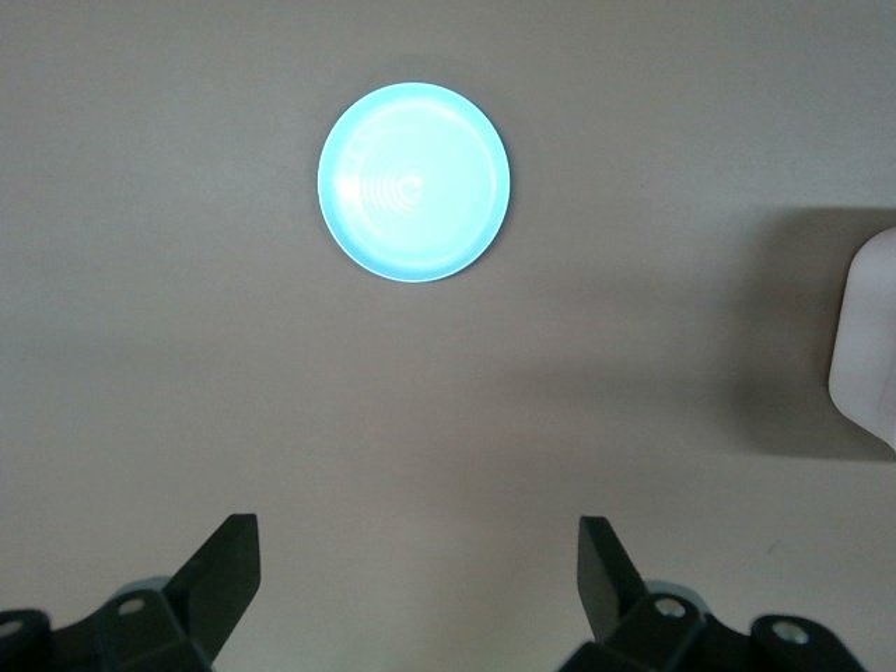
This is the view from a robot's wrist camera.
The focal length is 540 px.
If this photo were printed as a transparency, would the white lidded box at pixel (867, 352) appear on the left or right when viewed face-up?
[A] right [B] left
[A]
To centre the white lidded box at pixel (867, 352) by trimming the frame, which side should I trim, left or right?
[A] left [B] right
[A]
